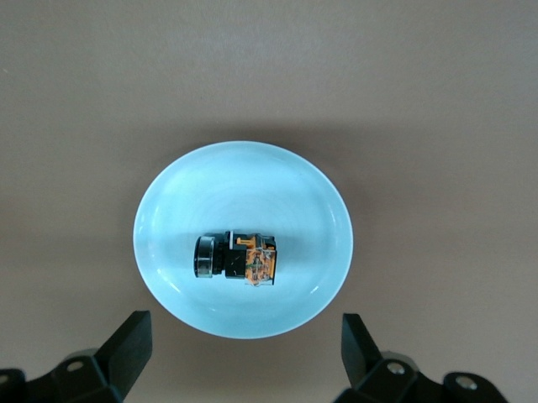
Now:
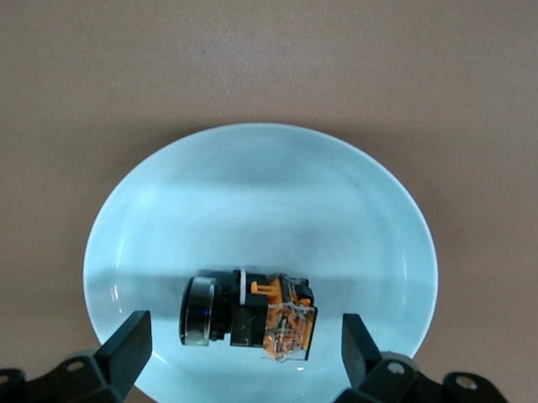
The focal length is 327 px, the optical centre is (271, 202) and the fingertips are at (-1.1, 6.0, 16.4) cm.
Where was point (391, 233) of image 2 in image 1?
[324, 206]
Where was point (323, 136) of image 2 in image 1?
[279, 149]
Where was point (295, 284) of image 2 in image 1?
[265, 239]
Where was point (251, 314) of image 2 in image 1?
[236, 255]
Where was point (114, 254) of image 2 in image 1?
[151, 224]
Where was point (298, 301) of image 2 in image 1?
[266, 248]
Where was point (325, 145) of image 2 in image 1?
[280, 153]
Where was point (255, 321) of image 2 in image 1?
[239, 259]
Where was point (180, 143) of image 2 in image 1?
[191, 154]
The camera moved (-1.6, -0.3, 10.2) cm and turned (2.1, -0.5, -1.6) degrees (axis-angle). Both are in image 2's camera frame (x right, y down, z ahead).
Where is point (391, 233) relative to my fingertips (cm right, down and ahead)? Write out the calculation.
In image 1: (324, 206)
Lens distortion: small
With the camera's turn undone = (324, 206) rotated by (-2.1, 0.5, 1.6) degrees = (327, 220)
Shift in x = 327 - 391 = -64 px
Pixels from centre = 327 - 271 = 56 px
Depth = (focal length · move right - pixels from centre · move ahead) / shift = (327 · (-1.6) - 56 · 10.2) / (-64) = (-523.2 - 571.2) / (-64) = -1094.4 / (-64) = 17.1 cm
Right of the camera = (x - centre x) · depth / focal length = (391 - 271) · 17.1 / 327 = 6.3 cm
Down from the camera = (y - centre y) · depth / focal length = (233 - 202) · 17.1 / 327 = 1.6 cm
Offset = (right, down, depth) - fingertips = (6.3, 1.6, 17.1) - (-1.1, 6.0, 16.4) = (7.4, -4.4, 0.7) cm
Would the fingertips close on that exact spot? no
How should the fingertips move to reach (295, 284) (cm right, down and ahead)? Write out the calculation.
In image 1: (265, 239)
Lens distortion: small
With the camera's turn undone = (265, 239) rotated by (-2.1, 0.5, 1.6) degrees = (267, 251)
Shift in y = 251 - 284 = -33 px
Pixels from centre = 251 - 202 = 49 px
Depth = (focal length · move down - pixels from centre · move ahead) / shift = (327 · (-0.3) - 49 · 10.2) / (-33) = (-98.1 - 499.8) / (-33) = -597.9 / (-33) = 18.1 cm
Right of the camera = (x - centre x) · depth / focal length = (295 - 271) · 18.1 / 327 = 1.3 cm
Down from the camera = (y - centre y) · depth / focal length = (284 - 202) · 18.1 / 327 = 4.5 cm
Offset = (right, down, depth) - fingertips = (1.3, 4.5, 18.1) - (-1.1, 6.0, 16.4) = (2.4, -1.5, 1.7) cm
Would the fingertips close on that exact spot? no
